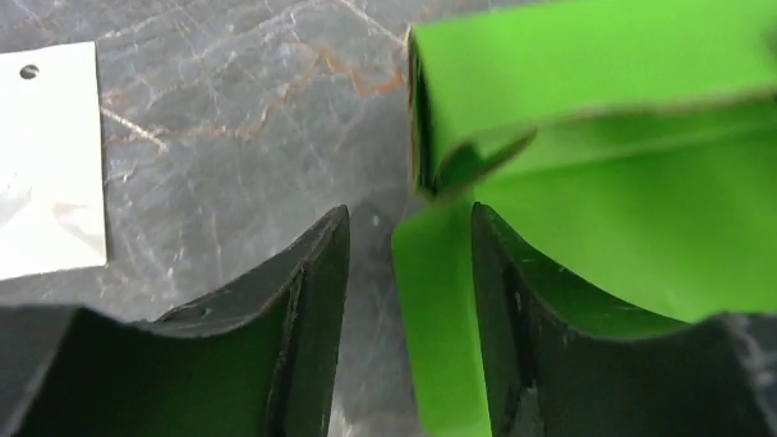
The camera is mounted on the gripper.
Estimate the straight-line distance from the gripper tips to the white paper slip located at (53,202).

Around 12.1 cm to the white paper slip.

